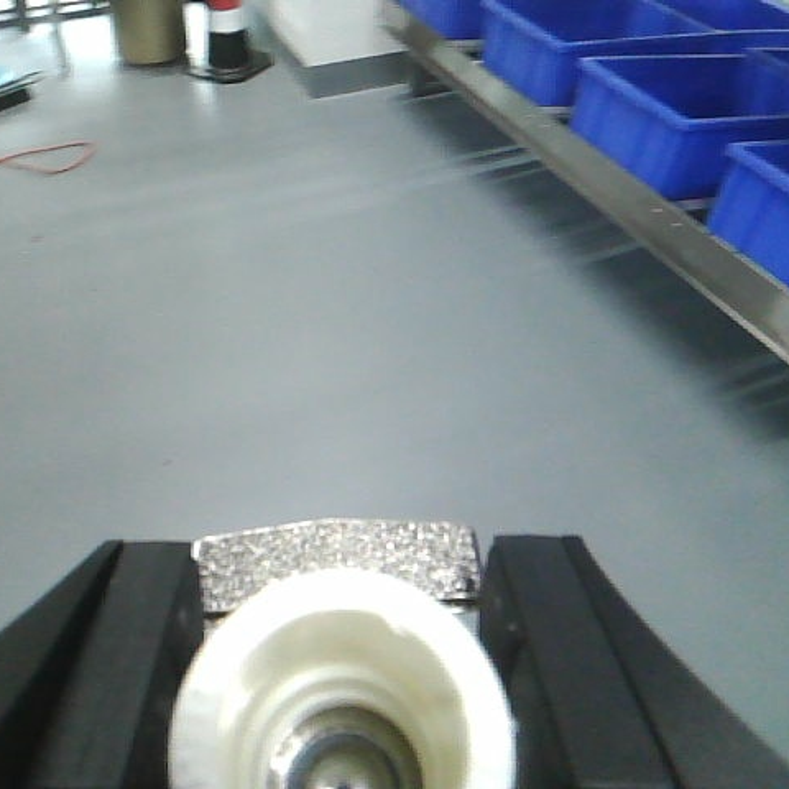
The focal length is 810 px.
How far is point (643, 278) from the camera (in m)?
2.038
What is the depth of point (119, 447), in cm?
164.6
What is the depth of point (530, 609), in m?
0.104
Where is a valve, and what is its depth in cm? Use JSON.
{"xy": [316, 632], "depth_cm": 11.0}
